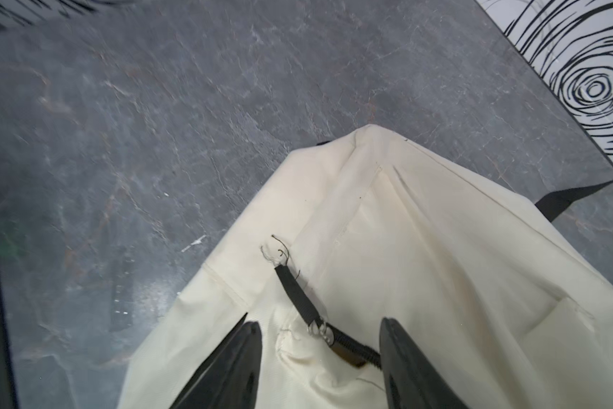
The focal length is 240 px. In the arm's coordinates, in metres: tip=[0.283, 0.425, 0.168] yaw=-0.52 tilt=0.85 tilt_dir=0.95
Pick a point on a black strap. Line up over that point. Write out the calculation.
Black strap: at (556, 200)
Going straight down, the gripper lands at: (308, 316)
Offset right in the picture: about 0.327 m
Offset up in the picture: about 0.125 m
Picture right, in the arm's axes = (cos(yaw), sin(yaw)) = (cos(-0.52), sin(-0.52)) = (0.868, -0.497)
Picture up, in the arm's axes = (-sin(yaw), cos(yaw)) = (0.497, 0.868)
Move = offset right * picture right + offset up * picture up = 0.327 * (0.868, -0.497) + 0.125 * (0.497, 0.868) = (0.346, -0.054) m
New position = tip + move = (0.283, 0.425) + (0.346, -0.054) = (0.629, 0.371) m
Distance to move = sqrt(0.346^2 + (-0.054)^2) = 0.350 m
Lined up already (within 0.02 m)? 0.350 >= 0.02, so no
